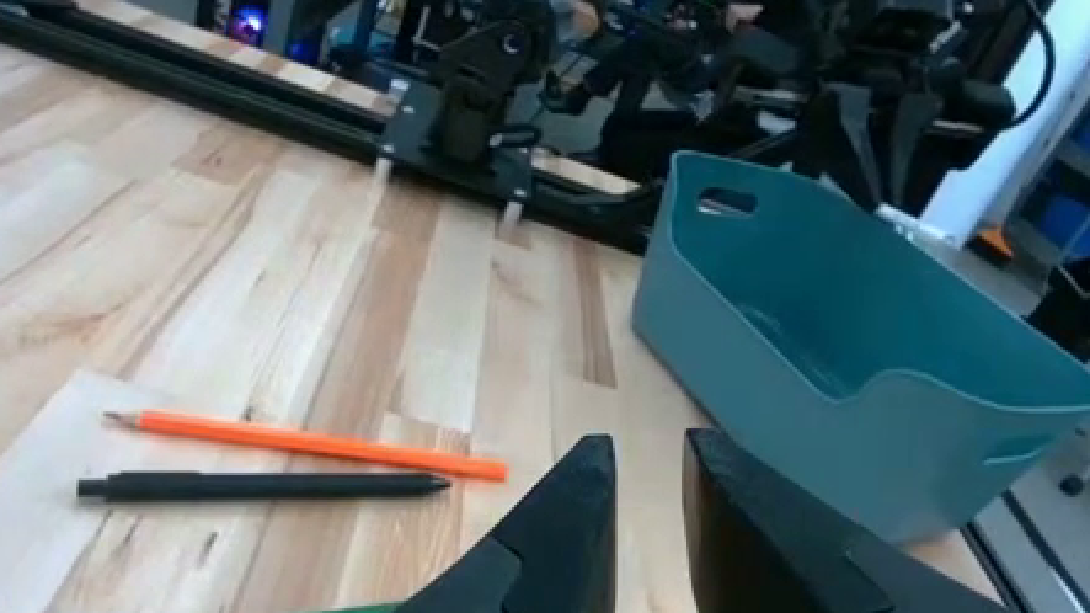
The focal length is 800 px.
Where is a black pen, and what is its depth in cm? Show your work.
Pixel: (139, 483)
Edge pixels: (77, 487), (444, 487)
Size in pixels = 444 - 77 = 367 px
Physical size: about 14.3 cm
Depth = focal length * physical size / size in pixels = 800 * 14.3 / 367 = 31.2 cm
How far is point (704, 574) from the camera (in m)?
0.093
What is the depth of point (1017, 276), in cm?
453.0
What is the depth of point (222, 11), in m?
2.297
